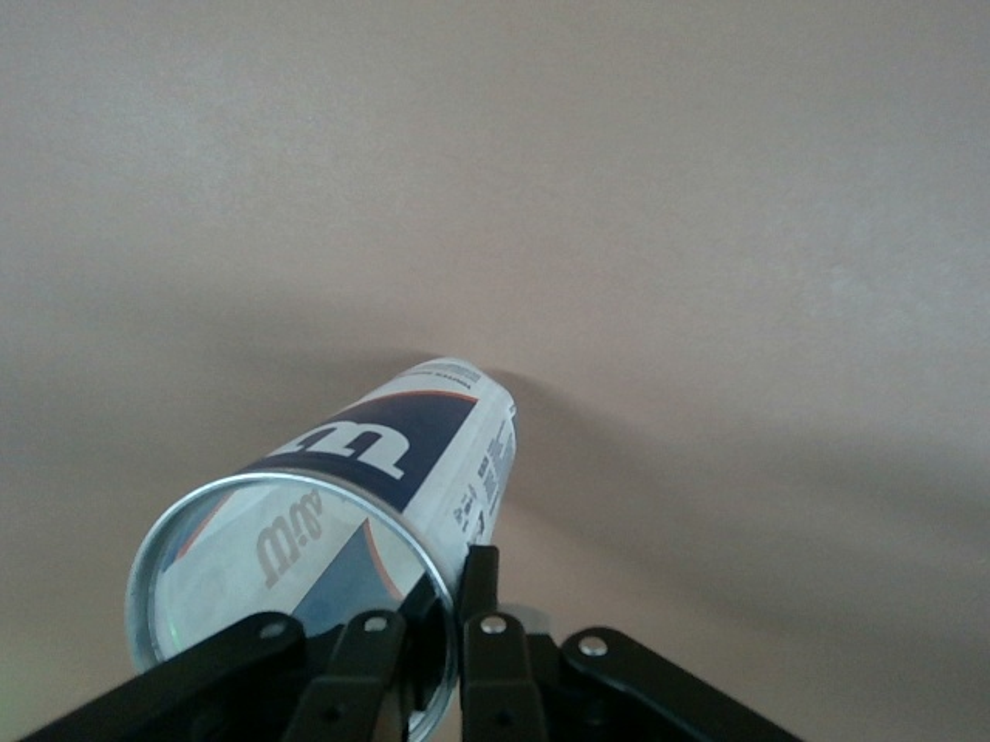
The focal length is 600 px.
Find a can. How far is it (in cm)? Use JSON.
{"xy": [345, 526], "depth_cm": 20.7}
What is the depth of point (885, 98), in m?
0.310
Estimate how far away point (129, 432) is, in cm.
37.9
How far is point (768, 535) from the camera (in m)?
0.349
